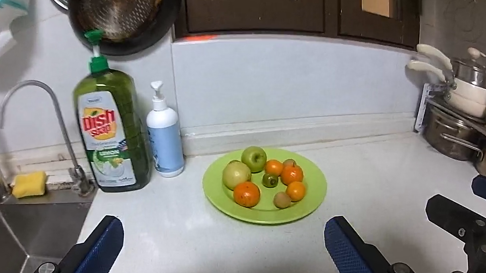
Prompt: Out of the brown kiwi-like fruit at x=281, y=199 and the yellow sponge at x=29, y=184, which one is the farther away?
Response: The yellow sponge.

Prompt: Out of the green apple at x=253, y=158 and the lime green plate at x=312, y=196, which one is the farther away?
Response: The green apple.

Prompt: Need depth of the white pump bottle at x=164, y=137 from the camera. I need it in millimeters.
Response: ~429 millimeters.

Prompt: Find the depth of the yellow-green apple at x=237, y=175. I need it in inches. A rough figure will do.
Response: ~16 inches.

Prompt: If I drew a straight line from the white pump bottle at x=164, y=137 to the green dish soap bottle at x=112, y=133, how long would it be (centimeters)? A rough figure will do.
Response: ~9 centimeters.

